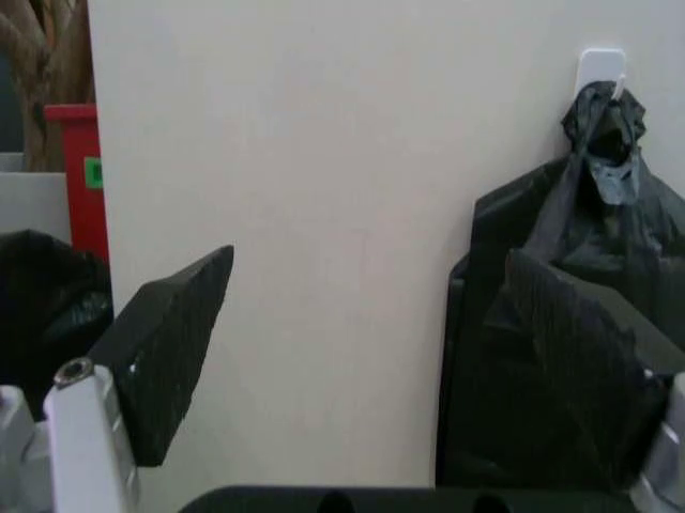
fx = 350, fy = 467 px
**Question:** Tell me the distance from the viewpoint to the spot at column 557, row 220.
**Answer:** 388 millimeters

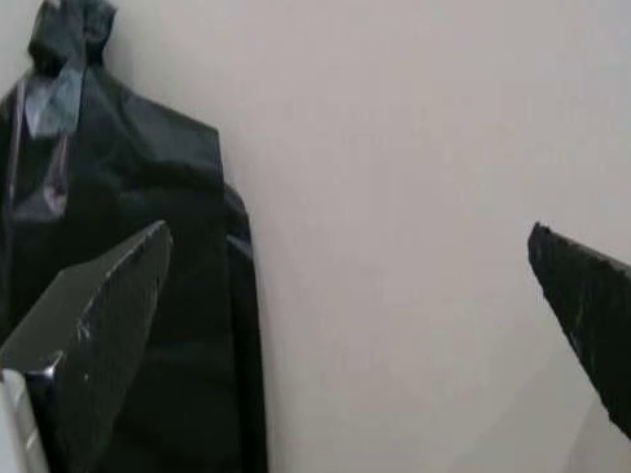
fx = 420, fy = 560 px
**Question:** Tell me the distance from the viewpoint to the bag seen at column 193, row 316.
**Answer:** 403 millimeters

